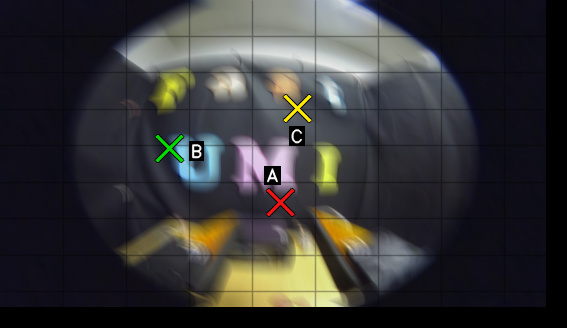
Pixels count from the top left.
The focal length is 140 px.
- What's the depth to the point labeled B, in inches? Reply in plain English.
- It's 29.4 inches away.
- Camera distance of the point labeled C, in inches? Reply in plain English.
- Looks like 35.6 inches.
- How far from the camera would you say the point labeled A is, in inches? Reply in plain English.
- It's 32.9 inches away.
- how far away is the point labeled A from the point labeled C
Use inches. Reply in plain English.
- My estimate is 29.1 inches.
